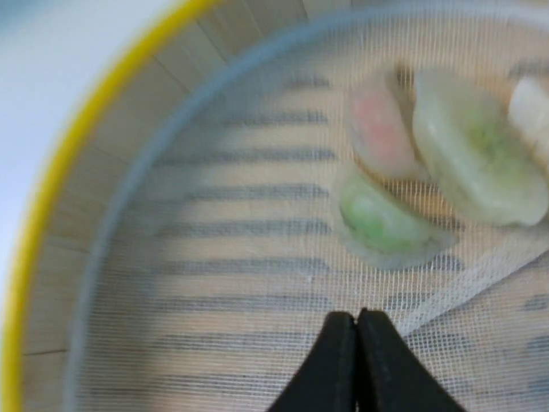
Which side of the image, right or left, is farther from the pinkish dumpling at (377,103)? -> Left.
Which half of the frame is the worse place to drop a tool that must not touch the pinkish dumpling at (377,103), left or right? -> Right.
